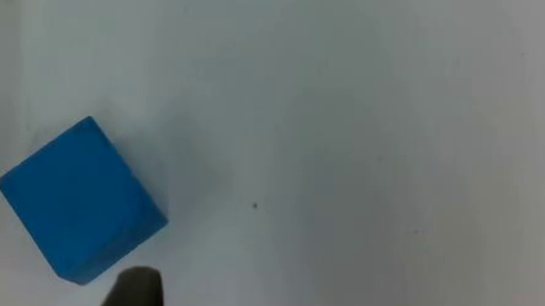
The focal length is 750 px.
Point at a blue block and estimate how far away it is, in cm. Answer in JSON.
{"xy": [83, 214], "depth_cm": 30.6}
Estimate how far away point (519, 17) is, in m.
0.370
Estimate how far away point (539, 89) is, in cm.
35.9
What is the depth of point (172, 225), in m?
0.352
